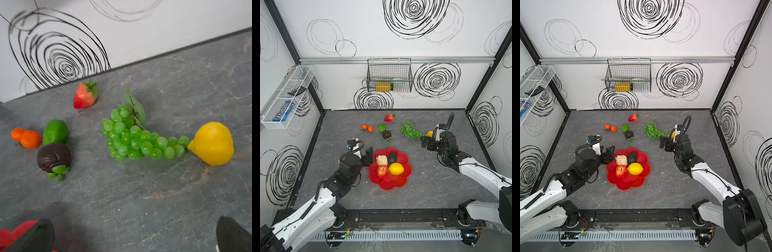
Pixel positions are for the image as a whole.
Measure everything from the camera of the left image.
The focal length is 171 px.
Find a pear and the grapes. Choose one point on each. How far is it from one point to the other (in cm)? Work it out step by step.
Pear: pixel (213, 143), depth ≈ 22.7 cm
Grapes: pixel (133, 140), depth ≈ 27.3 cm
Gap across the image ≈ 10.5 cm
Depth gap = 27.3 - 22.7 = 4.6 cm
Straight-line distance = √(gap across the image² + depth gap²) = √(10.5² + 4.6²) = 11.5 cm
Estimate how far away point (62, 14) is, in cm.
44.0
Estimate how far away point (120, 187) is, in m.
0.296
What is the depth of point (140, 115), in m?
0.322
